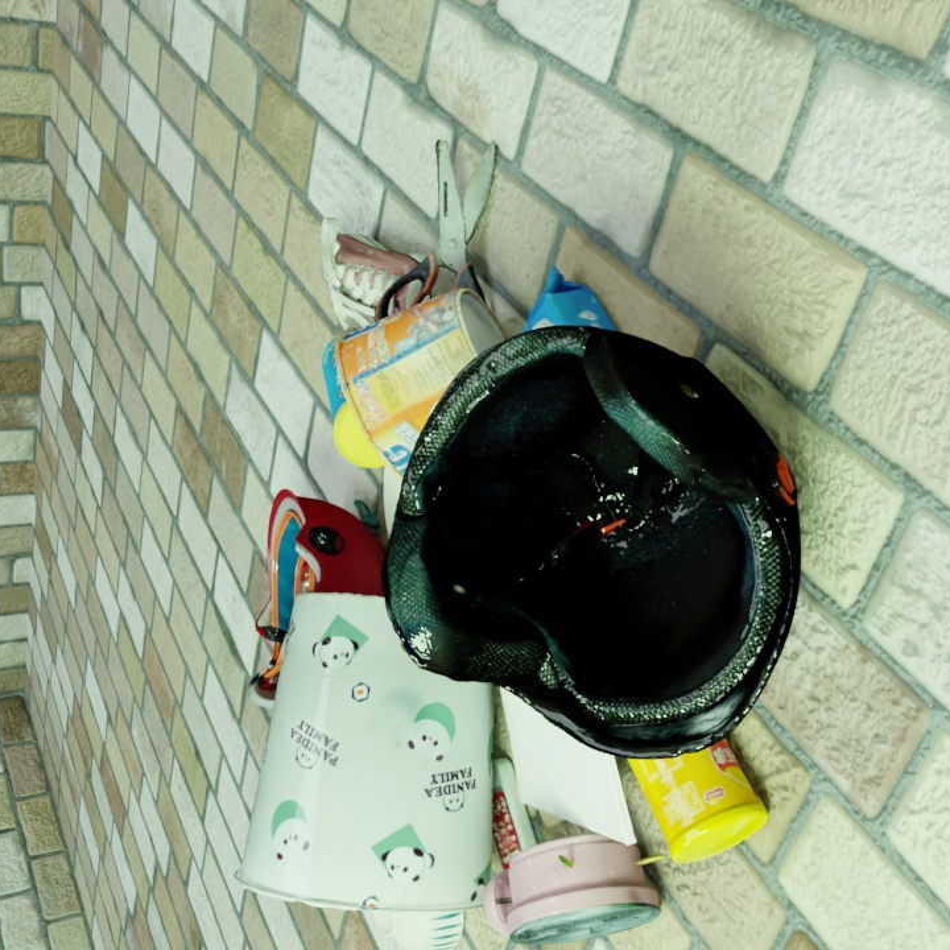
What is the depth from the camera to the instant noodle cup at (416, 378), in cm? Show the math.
Opposite edges: (349, 407), (503, 333)
True size across the line of sight ≈ 14.3 cm
Apparent size = sqrt((503 - 349)^2 + (407 - 333)^2) = 171 px
Focal length ≈ 1210 px
Distance = focal length * true size / apparent size = 1210 * 14.3 / 171 = 101.2 cm
